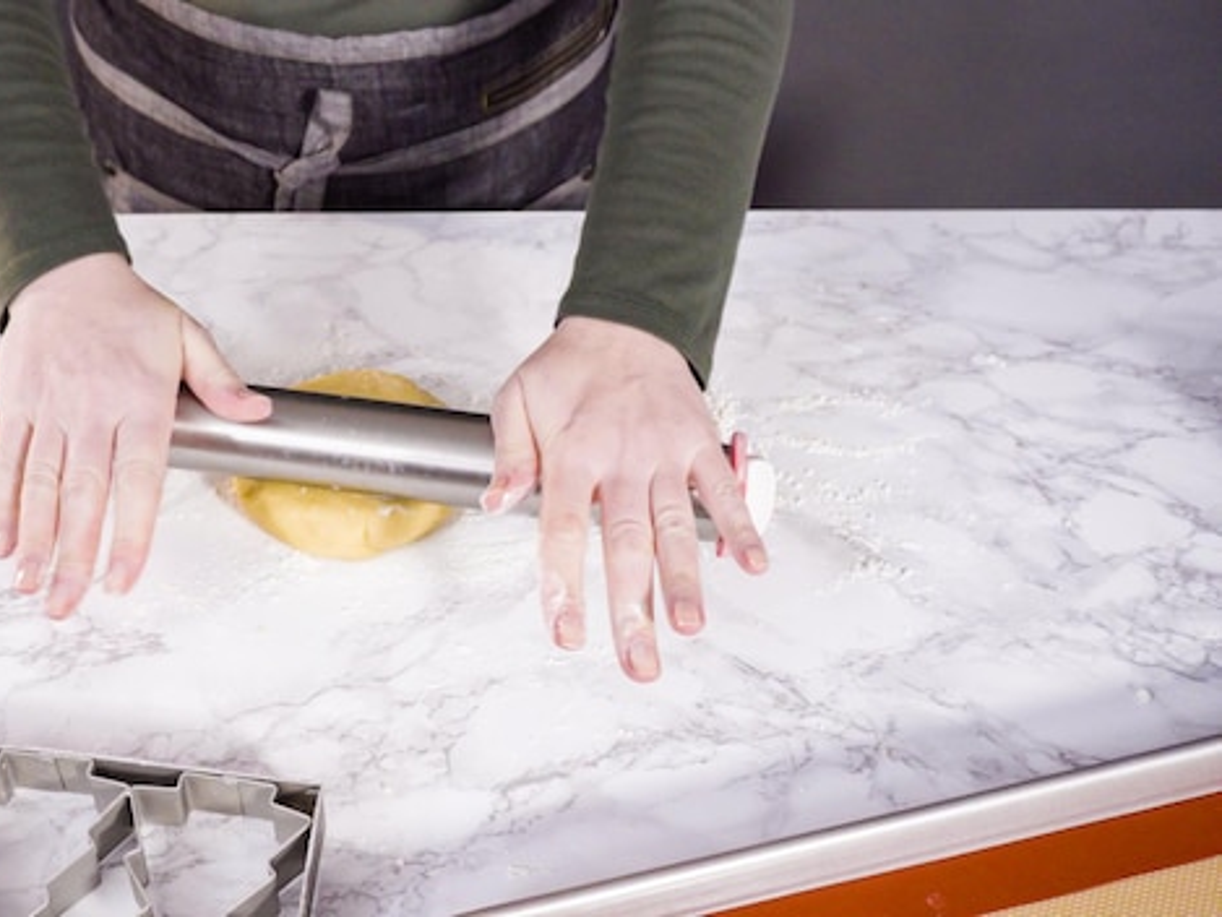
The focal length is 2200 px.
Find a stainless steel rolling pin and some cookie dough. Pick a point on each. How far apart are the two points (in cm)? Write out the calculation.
Stainless steel rolling pin: at (363, 449), depth ~ 111.7 cm
Cookie dough: at (337, 504), depth ~ 116.0 cm
Offset in the image plane ~ 3.2 cm
Depth offset = 116.0 - 111.7 = 4.3 cm
Distance = sqrt(offset in the image plane**2 + depth offset**2) = sqrt(3.2**2 + 4.3**2) = 5.4 cm
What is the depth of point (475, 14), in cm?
141.7
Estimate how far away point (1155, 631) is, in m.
1.152
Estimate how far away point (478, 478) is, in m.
1.116
